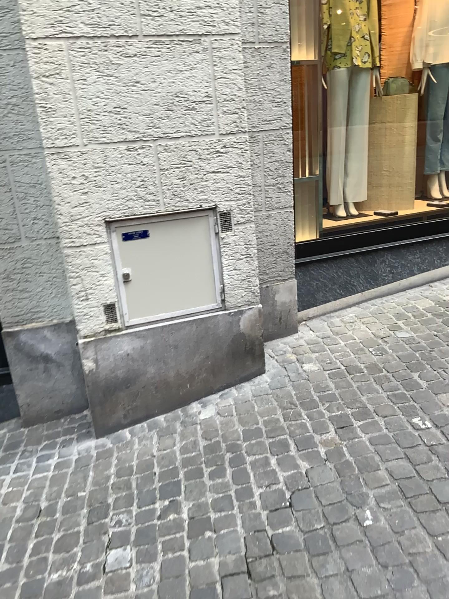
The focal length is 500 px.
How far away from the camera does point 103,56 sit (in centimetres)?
216

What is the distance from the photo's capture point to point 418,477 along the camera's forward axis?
6.26ft

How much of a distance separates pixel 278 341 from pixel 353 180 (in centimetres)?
152

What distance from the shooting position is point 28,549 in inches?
76.2

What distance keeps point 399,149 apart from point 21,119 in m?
2.79

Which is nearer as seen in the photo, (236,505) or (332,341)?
(236,505)

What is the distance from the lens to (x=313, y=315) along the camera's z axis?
3281 mm

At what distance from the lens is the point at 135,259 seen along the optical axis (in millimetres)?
2430

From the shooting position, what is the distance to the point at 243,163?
2.50 m

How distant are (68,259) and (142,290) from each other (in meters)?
0.38

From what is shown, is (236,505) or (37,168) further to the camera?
(37,168)

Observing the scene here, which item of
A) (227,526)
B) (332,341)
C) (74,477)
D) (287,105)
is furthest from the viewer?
(332,341)

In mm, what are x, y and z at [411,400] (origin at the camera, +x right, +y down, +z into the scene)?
(889, 507, 2359)

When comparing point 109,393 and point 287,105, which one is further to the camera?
point 287,105

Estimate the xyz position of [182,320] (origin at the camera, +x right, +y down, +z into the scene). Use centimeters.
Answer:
(-21, 14, 256)

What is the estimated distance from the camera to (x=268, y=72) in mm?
2689

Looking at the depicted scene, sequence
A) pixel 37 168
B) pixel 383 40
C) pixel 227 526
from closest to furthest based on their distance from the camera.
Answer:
pixel 227 526 < pixel 37 168 < pixel 383 40

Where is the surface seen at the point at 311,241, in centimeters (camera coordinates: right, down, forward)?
(57, -34, 326)

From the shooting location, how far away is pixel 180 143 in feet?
7.72

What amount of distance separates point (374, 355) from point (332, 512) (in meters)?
1.16

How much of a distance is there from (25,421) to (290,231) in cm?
188

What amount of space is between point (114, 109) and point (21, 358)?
144 cm

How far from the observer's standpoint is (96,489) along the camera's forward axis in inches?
85.9
